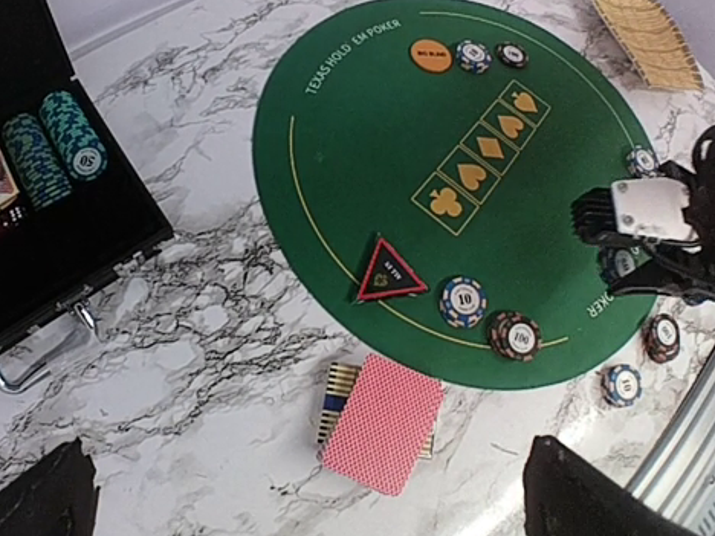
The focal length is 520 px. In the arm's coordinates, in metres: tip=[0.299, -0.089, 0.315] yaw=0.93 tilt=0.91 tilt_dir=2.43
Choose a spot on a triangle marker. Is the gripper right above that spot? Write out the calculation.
Triangle marker: pixel (390, 278)
Spot straight below the gripper: (272, 460)
Error right in the picture ≈ 0.098 m
Error up in the picture ≈ 0.149 m
Picture right, in the arm's axes = (cos(yaw), sin(yaw)) = (cos(0.93), sin(0.93)) = (0.598, 0.802)
Picture up, in the arm's axes = (-sin(yaw), cos(yaw)) = (-0.802, 0.598)
Move = error right × picture right + error up × picture up = 0.098 × (0.598, 0.802) + 0.149 × (-0.802, 0.598) = (-0.061, 0.168) m
Target = tip + move = (0.299, -0.089) + (-0.061, 0.168) = (0.238, 0.079) m
Length of the move = √((-0.061)² + 0.168²) = 0.179 m
Lined up (within 0.02 m)? 0.179 ≥ 0.02, so no
